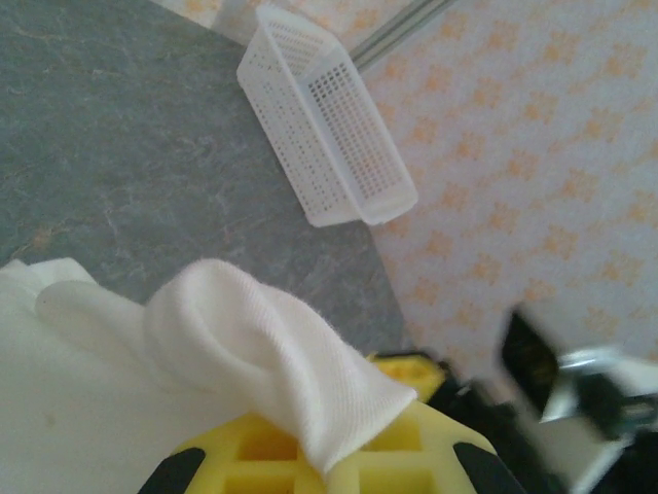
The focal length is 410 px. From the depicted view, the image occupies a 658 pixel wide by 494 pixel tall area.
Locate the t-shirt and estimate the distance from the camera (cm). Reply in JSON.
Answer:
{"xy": [242, 333], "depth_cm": 7.9}

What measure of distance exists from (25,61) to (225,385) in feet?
1.437

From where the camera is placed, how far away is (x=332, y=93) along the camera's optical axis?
2.516 ft

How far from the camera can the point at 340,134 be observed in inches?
30.51

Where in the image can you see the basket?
[329, 135]

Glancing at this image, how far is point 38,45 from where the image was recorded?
1.274 ft

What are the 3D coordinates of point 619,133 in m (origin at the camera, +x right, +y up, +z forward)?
(0.444, 0.172, 0.602)

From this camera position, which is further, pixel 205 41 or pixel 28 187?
pixel 205 41

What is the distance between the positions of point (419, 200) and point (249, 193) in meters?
0.375

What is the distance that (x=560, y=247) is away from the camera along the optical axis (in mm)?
655

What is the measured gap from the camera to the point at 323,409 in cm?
6.9

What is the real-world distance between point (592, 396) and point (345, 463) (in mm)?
151

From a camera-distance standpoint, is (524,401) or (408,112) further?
(408,112)

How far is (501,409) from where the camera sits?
21.3cm

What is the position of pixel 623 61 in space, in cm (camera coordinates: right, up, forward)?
(44.4, 27.7, 59.4)

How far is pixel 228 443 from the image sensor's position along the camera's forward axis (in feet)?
0.216

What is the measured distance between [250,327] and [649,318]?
0.725 m

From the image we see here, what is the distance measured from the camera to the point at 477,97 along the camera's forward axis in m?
0.713

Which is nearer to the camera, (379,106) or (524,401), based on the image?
(524,401)
